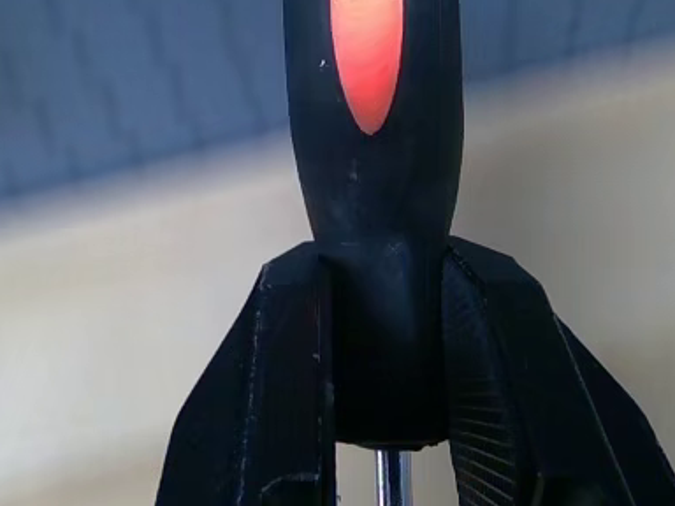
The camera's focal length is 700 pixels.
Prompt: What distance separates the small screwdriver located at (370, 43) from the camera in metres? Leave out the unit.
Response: 0.087

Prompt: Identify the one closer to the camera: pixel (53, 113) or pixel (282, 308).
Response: pixel (282, 308)

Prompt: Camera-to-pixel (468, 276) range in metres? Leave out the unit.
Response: 0.085

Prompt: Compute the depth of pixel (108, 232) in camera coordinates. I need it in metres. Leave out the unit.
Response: 0.261

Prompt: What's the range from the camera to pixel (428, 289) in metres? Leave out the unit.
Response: 0.091

